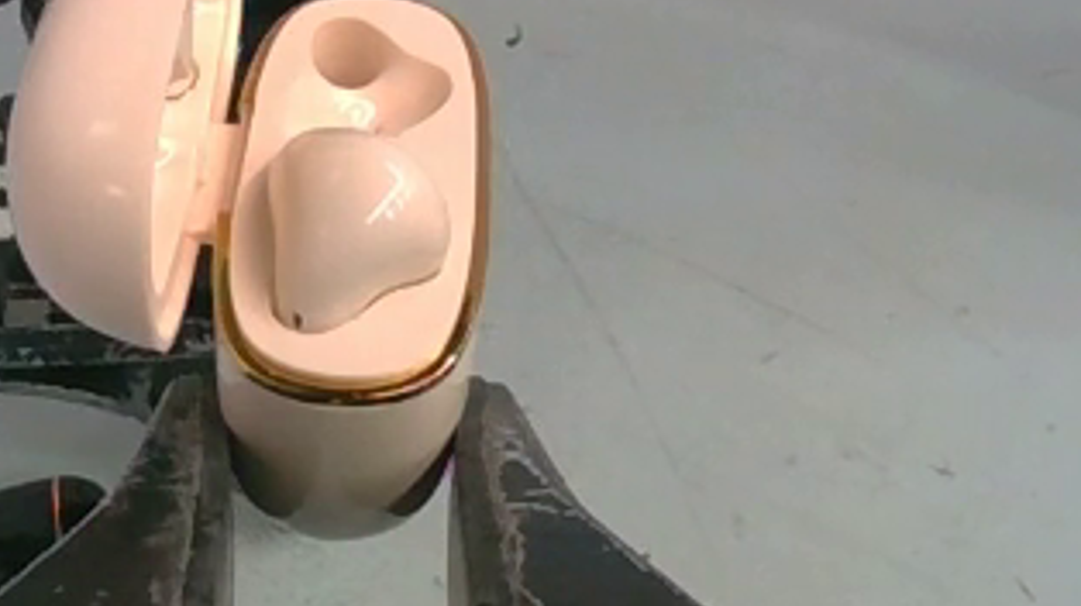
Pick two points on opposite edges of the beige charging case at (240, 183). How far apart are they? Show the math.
True size ≈ 4.1 cm
Edges: (31, 43), (469, 337)
Apparent size = sqrt((469 - 31)^2 + (337 - 43)^2) = 528 px
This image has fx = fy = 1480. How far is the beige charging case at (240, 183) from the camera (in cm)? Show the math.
Distance from the camera = focal length * true size / apparent size = 1480 * 4.1 / 528 = 11.5 cm
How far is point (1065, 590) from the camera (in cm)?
38.9
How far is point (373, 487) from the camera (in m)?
0.123
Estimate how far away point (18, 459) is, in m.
0.428
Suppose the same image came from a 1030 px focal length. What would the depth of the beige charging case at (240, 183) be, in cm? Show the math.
Distance from the camera = focal length * true size / apparent size = 1030 * 4.1 / 528 = 8.0 cm
